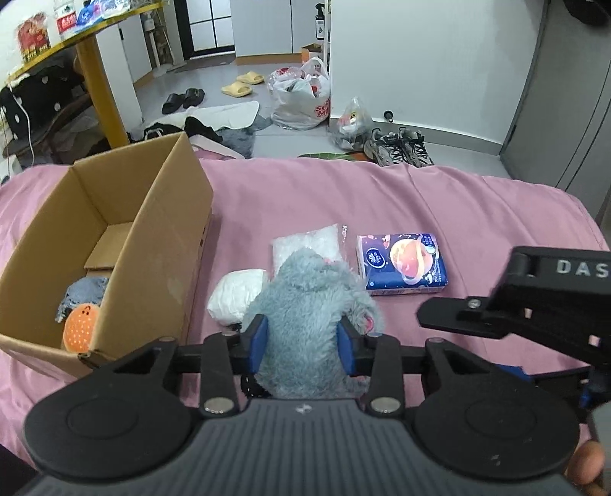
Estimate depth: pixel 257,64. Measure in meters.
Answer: Looks like 1.882 m.
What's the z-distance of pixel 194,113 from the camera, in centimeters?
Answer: Roughly 132.8 cm.
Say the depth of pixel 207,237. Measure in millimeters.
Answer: 262 mm or so.
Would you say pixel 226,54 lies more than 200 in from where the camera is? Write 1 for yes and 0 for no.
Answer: 0
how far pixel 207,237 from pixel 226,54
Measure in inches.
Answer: That's roughly 109.7 in.
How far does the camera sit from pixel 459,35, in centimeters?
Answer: Depth: 73.2 cm.
